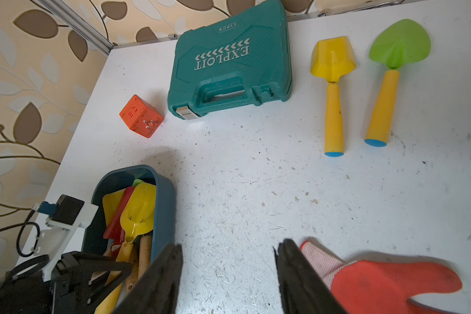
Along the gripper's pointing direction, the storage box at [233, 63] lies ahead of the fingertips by 32 centimeters.
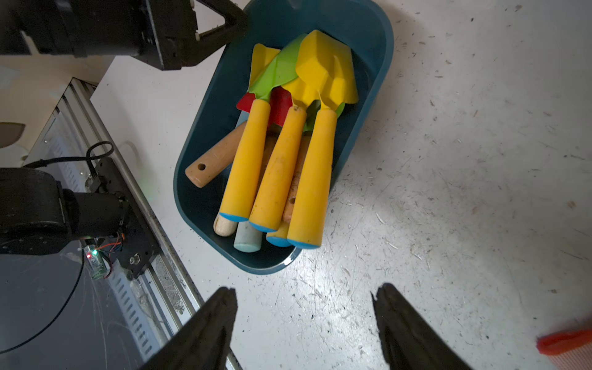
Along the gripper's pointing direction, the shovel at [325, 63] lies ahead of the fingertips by 15 centimeters.
